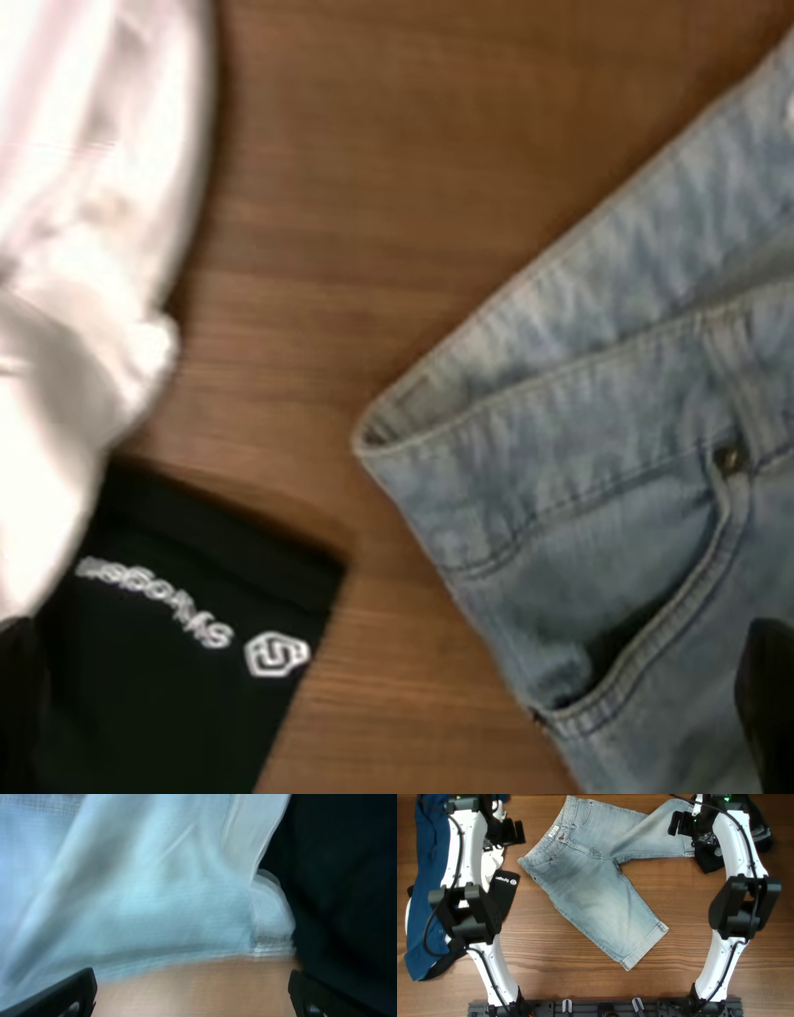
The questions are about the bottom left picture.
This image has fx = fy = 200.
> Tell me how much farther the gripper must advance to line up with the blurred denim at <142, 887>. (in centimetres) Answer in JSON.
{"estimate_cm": 12.2}
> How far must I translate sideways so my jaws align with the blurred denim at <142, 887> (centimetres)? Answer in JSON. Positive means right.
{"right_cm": -5.5}
